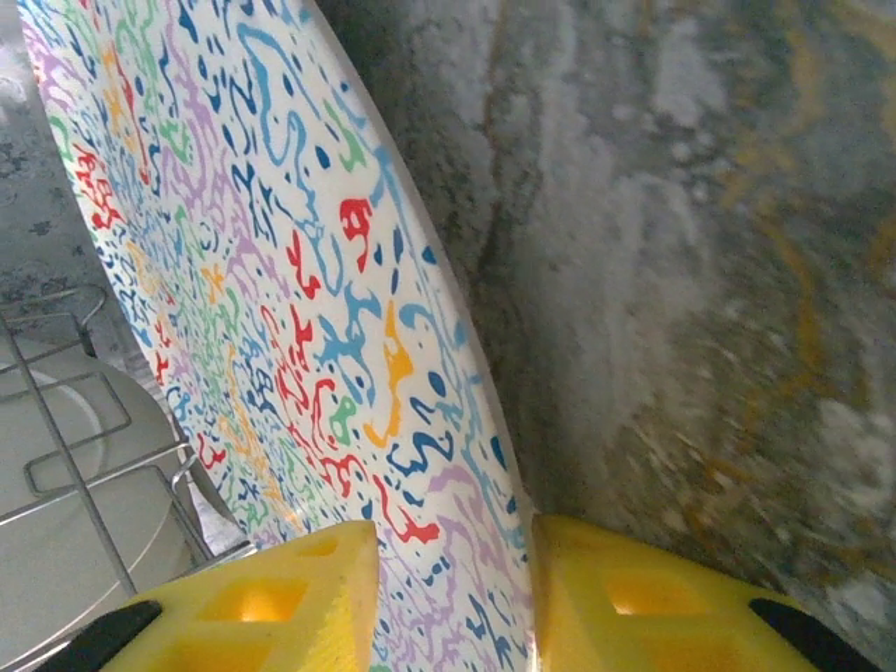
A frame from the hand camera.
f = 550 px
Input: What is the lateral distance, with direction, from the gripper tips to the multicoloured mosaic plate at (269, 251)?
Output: 4.2 centimeters left
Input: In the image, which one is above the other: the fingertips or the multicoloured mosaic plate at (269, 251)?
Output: the multicoloured mosaic plate at (269, 251)
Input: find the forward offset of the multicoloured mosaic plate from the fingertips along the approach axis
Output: about 5.2 centimeters
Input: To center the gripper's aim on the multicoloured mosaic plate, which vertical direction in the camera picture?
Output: up
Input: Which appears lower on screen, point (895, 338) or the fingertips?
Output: the fingertips
